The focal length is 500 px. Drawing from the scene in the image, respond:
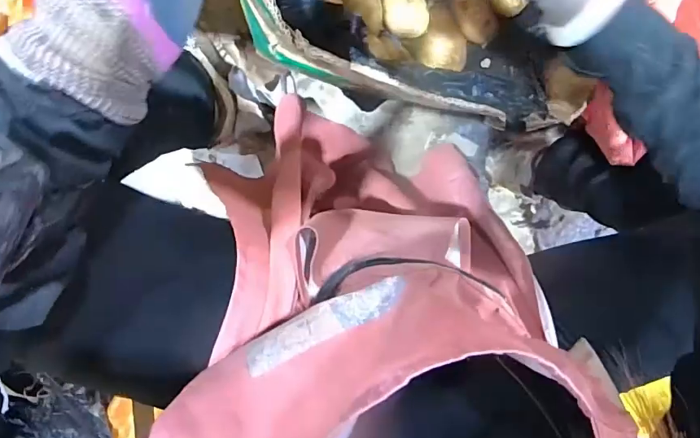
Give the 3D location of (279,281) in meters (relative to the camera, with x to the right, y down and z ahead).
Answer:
(-0.057, 0.052, 0.409)

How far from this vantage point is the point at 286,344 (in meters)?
0.286

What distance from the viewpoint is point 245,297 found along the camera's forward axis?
384mm

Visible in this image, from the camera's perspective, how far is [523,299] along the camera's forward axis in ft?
1.496

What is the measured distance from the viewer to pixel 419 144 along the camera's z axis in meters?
0.747

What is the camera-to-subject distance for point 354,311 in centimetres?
29.6

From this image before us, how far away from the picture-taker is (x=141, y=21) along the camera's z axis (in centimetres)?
14.9

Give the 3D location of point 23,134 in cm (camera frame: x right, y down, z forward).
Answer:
(-11.3, -2.7, 14.5)

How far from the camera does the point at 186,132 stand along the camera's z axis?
531 mm

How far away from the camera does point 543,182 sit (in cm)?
69.6

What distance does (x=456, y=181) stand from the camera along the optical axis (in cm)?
62.7

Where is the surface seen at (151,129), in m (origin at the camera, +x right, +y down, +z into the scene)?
(-0.189, -0.084, 0.446)
